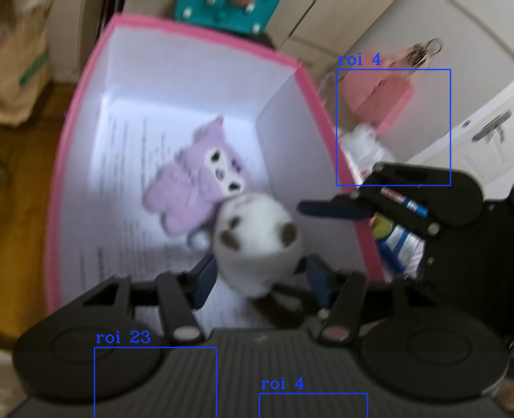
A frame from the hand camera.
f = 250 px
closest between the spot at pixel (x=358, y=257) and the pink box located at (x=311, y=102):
the spot at pixel (x=358, y=257)
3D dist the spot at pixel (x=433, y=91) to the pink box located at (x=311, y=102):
0.85 m
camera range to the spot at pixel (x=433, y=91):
0.71 m
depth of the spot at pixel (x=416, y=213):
0.14 m
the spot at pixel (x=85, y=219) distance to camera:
0.17 m
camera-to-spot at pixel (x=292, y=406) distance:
0.04 m
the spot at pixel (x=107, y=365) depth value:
0.04 m
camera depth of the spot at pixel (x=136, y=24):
0.16 m
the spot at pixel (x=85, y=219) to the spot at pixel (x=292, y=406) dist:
0.20 m
